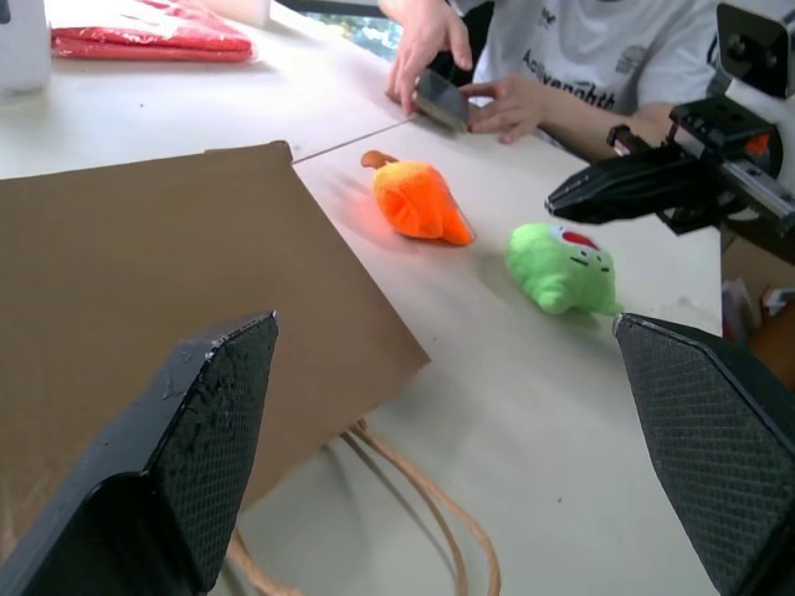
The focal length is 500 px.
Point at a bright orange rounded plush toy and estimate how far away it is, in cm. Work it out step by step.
Pixel: (415, 199)
Endpoints: (385, 215), (445, 183)
Size in pixels = √((445 - 385)² + (215 - 183)²) = 68 px
Real size ≈ 5.2 cm
Distance = focal length · real size / size in pixels = 500 · 5.2 / 68 = 38.2 cm
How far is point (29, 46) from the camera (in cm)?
34.7
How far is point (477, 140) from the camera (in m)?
0.607
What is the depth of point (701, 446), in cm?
7.4
